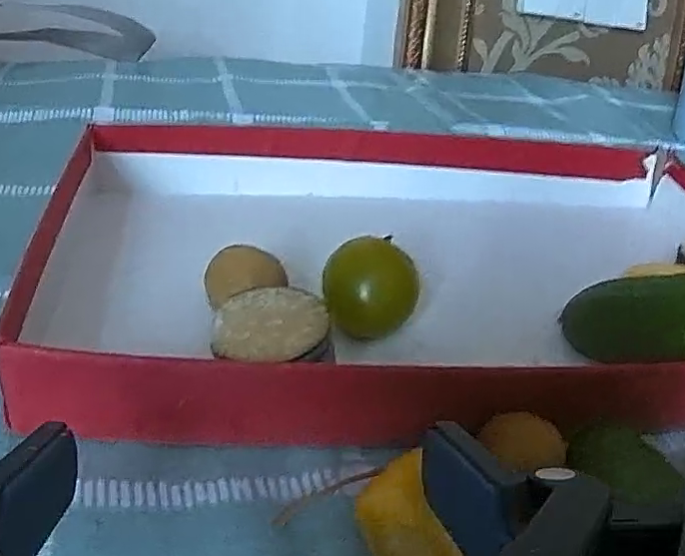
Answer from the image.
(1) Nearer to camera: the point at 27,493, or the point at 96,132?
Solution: The closer one is the point at 27,493.
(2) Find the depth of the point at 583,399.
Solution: I'd estimate 0.223 m.
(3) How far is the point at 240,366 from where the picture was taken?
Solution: About 0.198 m.
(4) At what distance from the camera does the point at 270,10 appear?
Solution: About 0.773 m from the camera.
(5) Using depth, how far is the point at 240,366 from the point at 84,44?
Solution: Close to 0.475 m.
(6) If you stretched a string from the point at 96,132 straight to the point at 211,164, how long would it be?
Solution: Roughly 0.059 m in a straight line.
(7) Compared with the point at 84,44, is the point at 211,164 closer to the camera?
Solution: Yep
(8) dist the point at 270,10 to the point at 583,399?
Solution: It comes to 0.658 m.
